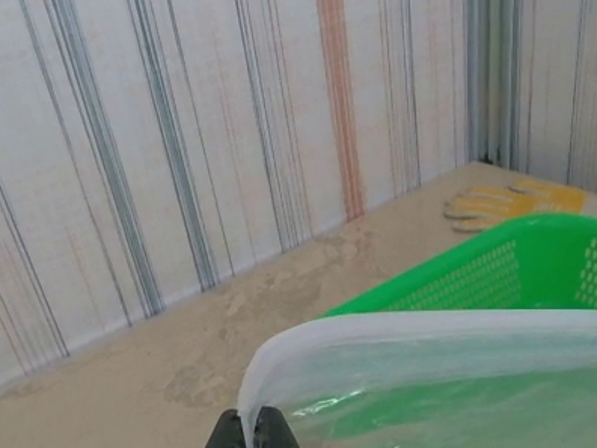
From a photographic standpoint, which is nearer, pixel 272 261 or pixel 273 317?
pixel 273 317

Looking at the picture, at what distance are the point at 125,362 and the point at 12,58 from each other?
35.8 cm

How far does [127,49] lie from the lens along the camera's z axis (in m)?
0.657

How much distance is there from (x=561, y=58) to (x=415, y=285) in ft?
1.747

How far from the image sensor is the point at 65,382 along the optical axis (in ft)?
2.129

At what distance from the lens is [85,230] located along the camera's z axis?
2.259ft

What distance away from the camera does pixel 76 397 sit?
2.044ft

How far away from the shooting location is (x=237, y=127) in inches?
30.35

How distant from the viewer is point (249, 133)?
0.784 metres

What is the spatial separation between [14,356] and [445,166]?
73.6 centimetres

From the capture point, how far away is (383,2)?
0.850 metres

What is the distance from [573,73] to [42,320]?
0.817 m

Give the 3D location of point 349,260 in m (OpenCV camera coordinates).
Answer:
(0.066, 0.049, 0.799)

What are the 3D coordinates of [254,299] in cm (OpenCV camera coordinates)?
(-5.8, 9.6, 74.7)

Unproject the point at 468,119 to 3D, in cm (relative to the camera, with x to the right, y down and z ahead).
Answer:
(28.4, -17.6, 102.8)

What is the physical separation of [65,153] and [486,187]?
61.0 cm

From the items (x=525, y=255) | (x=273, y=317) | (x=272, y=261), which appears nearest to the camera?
(x=525, y=255)

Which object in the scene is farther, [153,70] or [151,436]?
[153,70]

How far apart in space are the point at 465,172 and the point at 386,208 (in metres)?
0.174

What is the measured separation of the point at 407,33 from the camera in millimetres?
893

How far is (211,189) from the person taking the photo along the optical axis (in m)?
0.776

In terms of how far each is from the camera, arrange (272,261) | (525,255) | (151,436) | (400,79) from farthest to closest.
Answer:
(400,79), (272,261), (525,255), (151,436)

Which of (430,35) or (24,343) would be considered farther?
(430,35)
